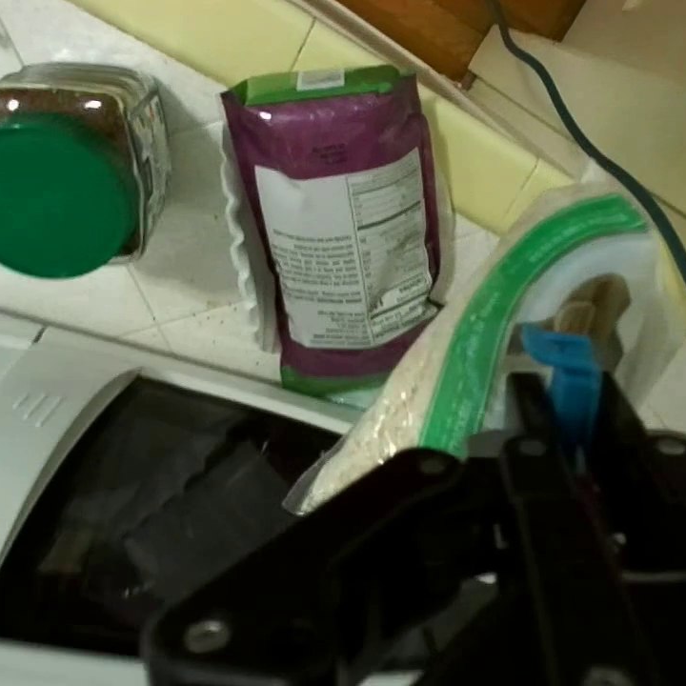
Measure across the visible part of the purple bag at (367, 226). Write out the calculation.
Physical span ≈ 12.5 cm
Edge pixels: (242, 249), (452, 211)
Apparent span = √((452 − 242)² + (249 − 211)²) = 213 px
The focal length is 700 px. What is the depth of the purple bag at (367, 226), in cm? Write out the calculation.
Distance from the camera = focal length × physical span ÷ apparent span = 700 × 12.5 ÷ 213 = 41.1 cm
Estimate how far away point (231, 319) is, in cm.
45.3
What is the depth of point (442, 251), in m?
0.432
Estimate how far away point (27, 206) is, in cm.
28.3
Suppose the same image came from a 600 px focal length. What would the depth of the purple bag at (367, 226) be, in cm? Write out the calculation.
Distance from the camera = focal length × physical span ÷ apparent span = 600 × 12.5 ÷ 213 = 35.2 cm
